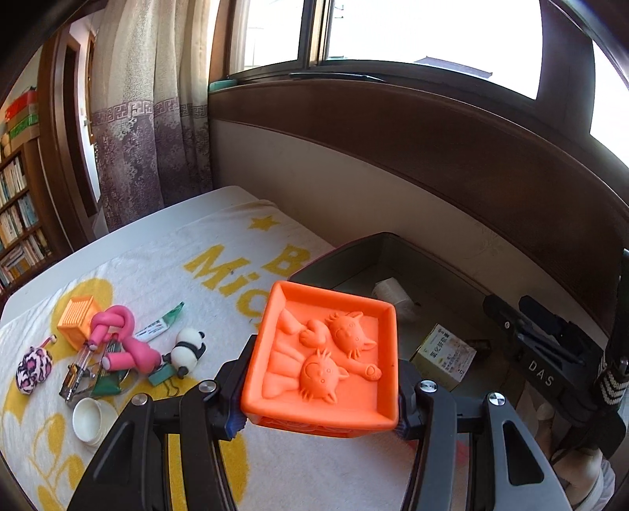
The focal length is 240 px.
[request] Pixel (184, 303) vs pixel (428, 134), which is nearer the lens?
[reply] Pixel (428, 134)
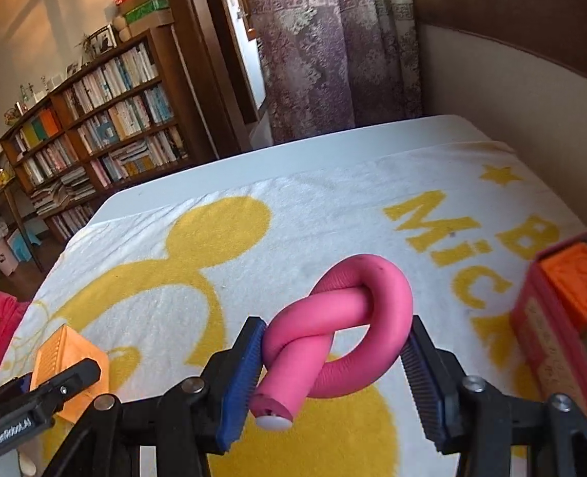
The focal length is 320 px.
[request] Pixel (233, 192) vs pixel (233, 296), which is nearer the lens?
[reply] Pixel (233, 296)
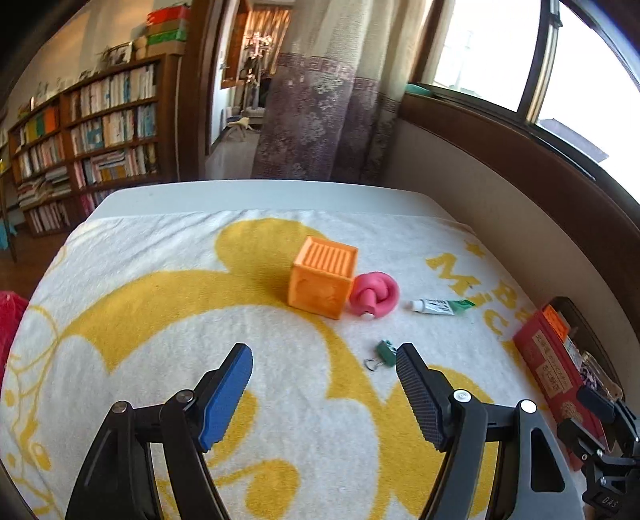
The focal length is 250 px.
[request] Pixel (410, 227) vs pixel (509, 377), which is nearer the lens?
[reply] Pixel (509, 377)
